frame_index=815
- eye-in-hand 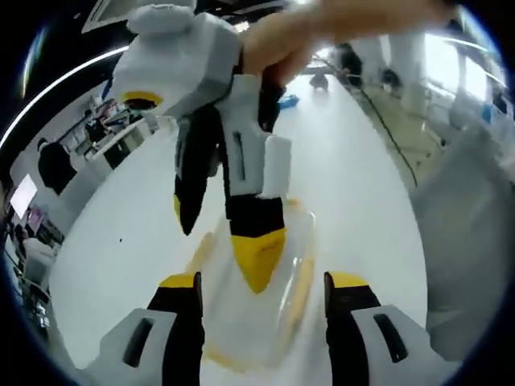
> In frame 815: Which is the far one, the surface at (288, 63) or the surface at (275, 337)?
surface at (275, 337)
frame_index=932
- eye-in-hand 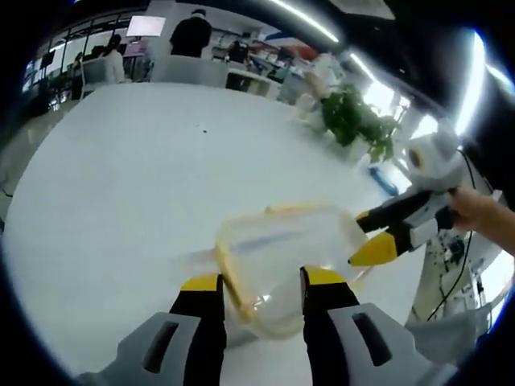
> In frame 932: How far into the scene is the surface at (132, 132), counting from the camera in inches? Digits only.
10.9
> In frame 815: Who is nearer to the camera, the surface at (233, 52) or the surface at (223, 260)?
surface at (233, 52)
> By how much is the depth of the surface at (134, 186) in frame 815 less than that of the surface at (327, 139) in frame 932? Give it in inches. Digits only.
11.5
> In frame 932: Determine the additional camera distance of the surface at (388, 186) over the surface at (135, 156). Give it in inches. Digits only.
14.3
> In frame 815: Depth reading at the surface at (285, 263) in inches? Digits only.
8.3
